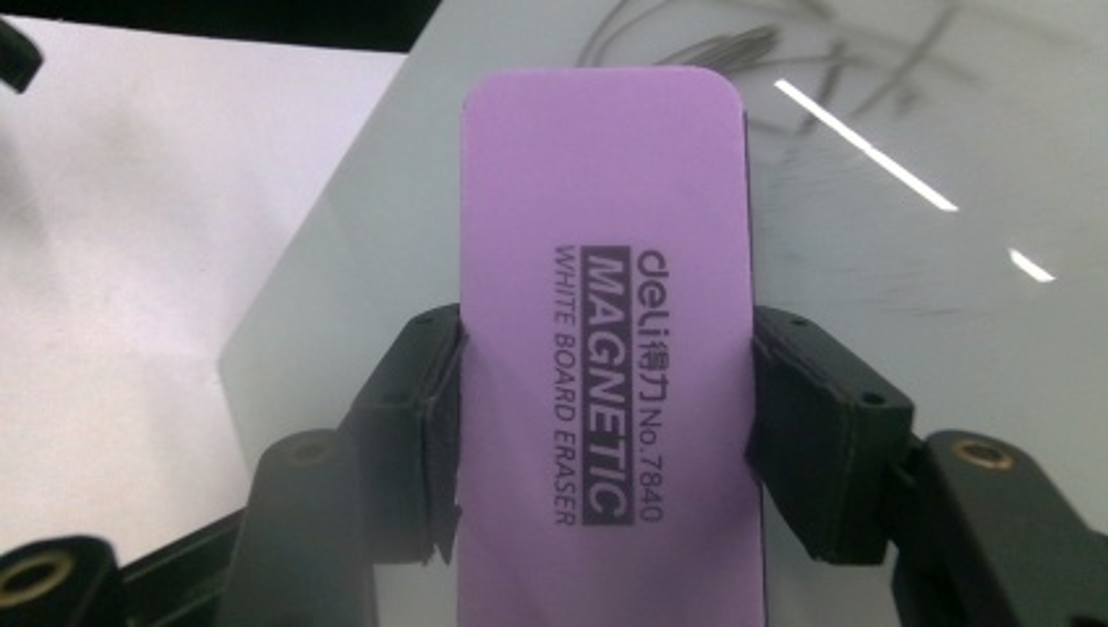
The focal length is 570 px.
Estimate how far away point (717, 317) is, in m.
0.083
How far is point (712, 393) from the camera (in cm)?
8.3
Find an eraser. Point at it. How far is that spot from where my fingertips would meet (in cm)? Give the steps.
Where the fingertips would meet: at (598, 346), depth ≈ 11.2 cm
Eraser: at (610, 497), depth ≈ 8.2 cm
Ahead = object depth - fingertip depth = 8.2 - 11.2 = -3.0 cm
Right of the fingertips ≈ -0.1 cm
Down from the fingertips ≈ 2.0 cm
Distance = √(ahead² + right² + down²) = √((-3.0)² + (-0.1)² + 2.0²) = 3.6 cm
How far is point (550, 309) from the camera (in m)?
0.086
